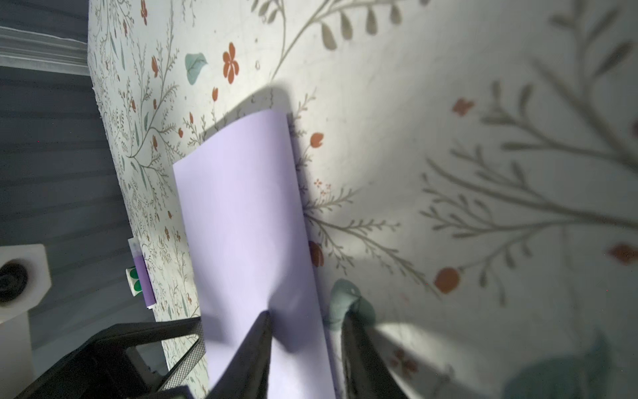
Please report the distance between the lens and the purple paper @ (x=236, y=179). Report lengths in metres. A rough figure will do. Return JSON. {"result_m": 0.10}
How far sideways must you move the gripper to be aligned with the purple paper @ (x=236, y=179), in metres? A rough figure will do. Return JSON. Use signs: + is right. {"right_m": -0.03}
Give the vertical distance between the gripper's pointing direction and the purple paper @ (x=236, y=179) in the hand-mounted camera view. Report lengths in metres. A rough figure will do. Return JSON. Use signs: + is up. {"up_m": 0.05}
